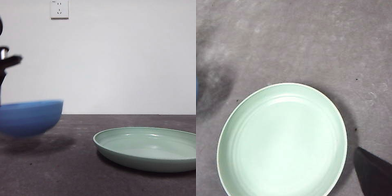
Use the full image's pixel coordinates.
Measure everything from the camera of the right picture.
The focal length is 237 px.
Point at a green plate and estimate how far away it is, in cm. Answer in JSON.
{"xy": [281, 149], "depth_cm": 35.7}
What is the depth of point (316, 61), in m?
0.41
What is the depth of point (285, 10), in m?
0.50
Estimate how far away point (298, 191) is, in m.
0.32
